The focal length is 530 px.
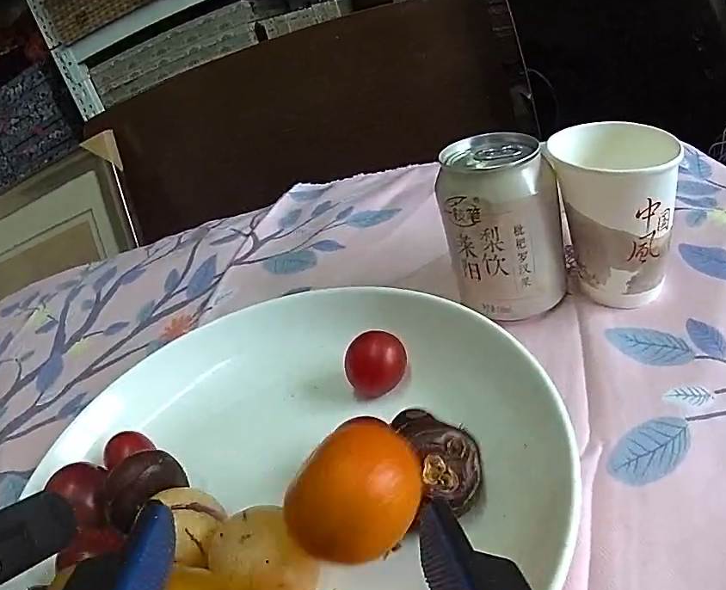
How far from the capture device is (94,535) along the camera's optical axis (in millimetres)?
174

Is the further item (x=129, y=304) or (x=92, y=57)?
(x=92, y=57)

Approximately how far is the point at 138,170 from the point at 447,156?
1004 millimetres

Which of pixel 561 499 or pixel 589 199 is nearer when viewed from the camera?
pixel 561 499

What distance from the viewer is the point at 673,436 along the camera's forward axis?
0.187 meters

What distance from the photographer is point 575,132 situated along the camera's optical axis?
266 mm

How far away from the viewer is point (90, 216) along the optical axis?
3.554 ft

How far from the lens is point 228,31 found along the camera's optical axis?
0.992m

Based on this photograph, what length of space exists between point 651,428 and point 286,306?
200 mm

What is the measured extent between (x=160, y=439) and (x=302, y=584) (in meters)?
0.142

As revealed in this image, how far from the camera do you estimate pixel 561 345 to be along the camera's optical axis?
0.839ft

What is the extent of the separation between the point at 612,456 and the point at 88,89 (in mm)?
1238

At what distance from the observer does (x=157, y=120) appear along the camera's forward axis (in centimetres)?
103.9

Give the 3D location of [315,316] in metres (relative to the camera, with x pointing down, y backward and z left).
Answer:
(0.012, -0.291, 0.026)

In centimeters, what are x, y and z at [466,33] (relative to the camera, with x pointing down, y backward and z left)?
(-49.6, -90.3, -20.4)

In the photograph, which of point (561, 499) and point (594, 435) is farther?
point (594, 435)

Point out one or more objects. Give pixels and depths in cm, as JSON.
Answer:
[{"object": "plate", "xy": [512, 392], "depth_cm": 20.5}, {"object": "orange", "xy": [354, 491], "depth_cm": 15.0}, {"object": "paper cup", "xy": [619, 212], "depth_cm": 22.8}, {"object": "drink can", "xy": [503, 224], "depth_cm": 25.0}]

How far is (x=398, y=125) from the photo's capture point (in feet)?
3.293
